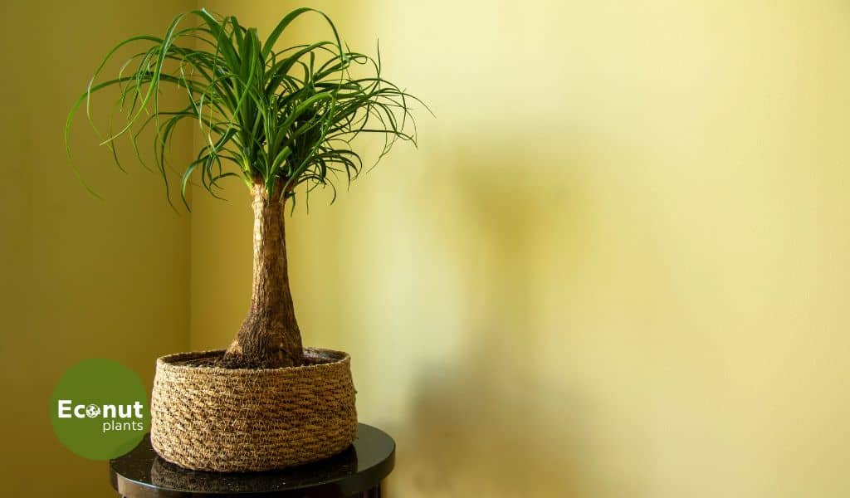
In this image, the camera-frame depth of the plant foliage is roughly 1102 mm.
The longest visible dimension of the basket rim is 245 mm.
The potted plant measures 409 mm across.
